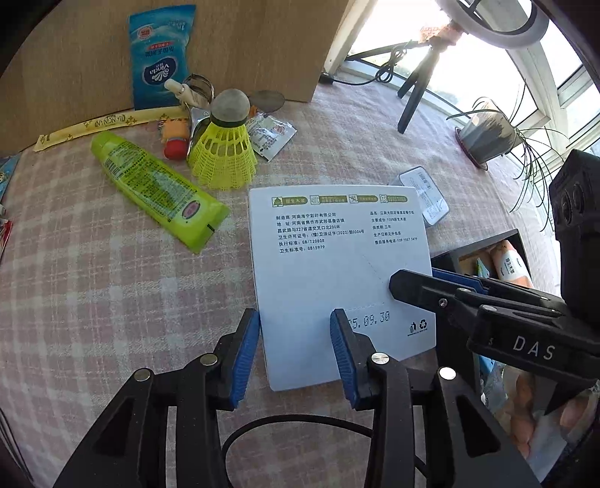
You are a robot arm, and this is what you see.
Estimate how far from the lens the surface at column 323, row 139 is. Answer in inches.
About 9.2 in.
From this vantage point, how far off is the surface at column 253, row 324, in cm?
About 10.8 cm.
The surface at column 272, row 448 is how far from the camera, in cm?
About 12.4 cm.
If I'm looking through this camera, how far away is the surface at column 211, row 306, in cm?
About 14.7 cm.
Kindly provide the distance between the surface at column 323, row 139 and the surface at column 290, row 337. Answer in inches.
About 8.2 in.
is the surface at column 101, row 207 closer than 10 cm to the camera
No.
